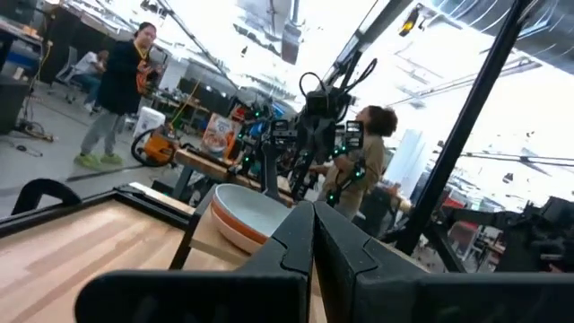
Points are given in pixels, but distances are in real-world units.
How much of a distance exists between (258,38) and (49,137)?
3305 millimetres

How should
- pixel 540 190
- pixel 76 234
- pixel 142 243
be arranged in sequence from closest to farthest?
pixel 76 234
pixel 142 243
pixel 540 190

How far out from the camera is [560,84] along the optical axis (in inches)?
118.97

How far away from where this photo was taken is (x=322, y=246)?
8.5 cm

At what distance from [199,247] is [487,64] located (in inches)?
30.57

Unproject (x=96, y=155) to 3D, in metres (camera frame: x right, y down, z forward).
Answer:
(-2.329, -0.100, 3.482)

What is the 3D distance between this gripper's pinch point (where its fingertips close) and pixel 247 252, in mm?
309

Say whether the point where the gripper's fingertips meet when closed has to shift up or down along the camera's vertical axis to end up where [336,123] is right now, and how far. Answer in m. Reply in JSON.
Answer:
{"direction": "up", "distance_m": 0.104}

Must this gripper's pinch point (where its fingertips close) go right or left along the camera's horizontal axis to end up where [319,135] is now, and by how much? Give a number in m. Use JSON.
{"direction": "right", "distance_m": 0.044}

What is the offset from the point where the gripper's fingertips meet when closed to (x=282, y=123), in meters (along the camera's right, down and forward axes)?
(-0.024, -0.101, 0.480)

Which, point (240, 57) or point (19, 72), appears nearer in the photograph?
point (19, 72)

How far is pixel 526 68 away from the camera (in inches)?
116.24

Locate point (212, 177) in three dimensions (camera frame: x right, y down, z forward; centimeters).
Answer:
(-46.3, 8.0, 175.1)

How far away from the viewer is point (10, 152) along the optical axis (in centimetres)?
263.4

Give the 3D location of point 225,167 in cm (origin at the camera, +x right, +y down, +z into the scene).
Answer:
(-40.4, 2.2, 185.3)

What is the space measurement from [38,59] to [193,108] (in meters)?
2.124

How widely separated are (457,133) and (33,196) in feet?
3.089

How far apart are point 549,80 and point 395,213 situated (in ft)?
6.910

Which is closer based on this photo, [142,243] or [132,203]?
[142,243]

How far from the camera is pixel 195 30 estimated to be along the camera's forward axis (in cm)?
496.8

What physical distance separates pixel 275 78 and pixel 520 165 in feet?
13.242

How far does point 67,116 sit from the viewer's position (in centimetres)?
468.6

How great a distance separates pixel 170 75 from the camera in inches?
201.65

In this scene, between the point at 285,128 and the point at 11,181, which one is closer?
the point at 285,128

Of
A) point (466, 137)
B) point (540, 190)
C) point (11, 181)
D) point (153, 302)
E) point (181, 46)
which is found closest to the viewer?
point (153, 302)

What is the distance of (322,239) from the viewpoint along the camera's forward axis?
0.277 feet

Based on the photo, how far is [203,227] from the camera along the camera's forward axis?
40.7 cm
